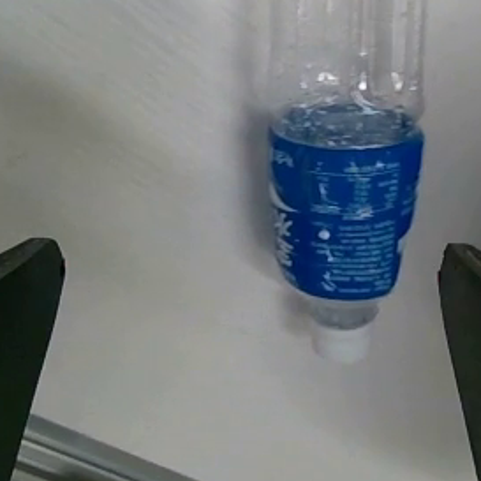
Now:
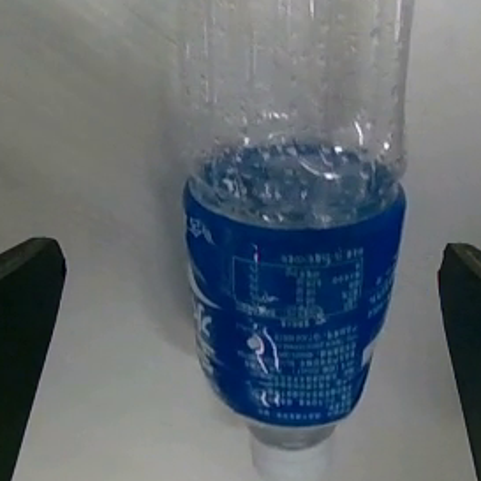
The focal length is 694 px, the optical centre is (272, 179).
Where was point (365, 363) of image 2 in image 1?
[399, 252]
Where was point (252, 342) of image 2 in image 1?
[322, 234]
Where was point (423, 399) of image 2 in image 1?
[437, 307]
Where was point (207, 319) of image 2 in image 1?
[288, 223]
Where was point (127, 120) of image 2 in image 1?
[224, 87]
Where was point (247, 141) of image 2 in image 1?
[307, 102]
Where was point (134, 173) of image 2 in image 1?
[227, 126]
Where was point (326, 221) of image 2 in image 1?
[374, 143]
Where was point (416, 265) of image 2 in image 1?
[430, 197]
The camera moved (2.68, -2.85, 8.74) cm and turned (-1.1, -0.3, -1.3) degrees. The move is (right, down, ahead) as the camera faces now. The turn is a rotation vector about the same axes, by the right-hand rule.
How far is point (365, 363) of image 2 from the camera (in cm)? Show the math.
In image 1: (399, 252)
Lens distortion: small
Corrected for the turn = (399, 252) rotated by (1.1, 0.3, 1.3) degrees = (401, 242)
Parallax in y = 242 - 363 = -121 px
Pixels from centre = 242 - 179 = 63 px
Depth = (focal length * move down - pixels from centre * move ahead) / parallax = (694 * (-2.85) - 63 * 8.74) / (-121) = (-1977.9 - 550.62) / (-121) = -2528.52 / (-121) = 20.9 cm
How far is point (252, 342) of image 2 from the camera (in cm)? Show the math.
In image 1: (322, 234)
Lens distortion: small
Corrected for the turn = (322, 234) rotated by (1.1, 0.3, 1.3) degrees = (324, 222)
Parallax in y = 222 - 342 = -120 px
Pixels from centre = 222 - 179 = 43 px
Depth = (focal length * move down - pixels from centre * move ahead) / parallax = (694 * (-2.85) - 43 * 8.74) / (-120) = (-1977.9 - 375.82) / (-120) = -2353.72 / (-120) = 19.6 cm
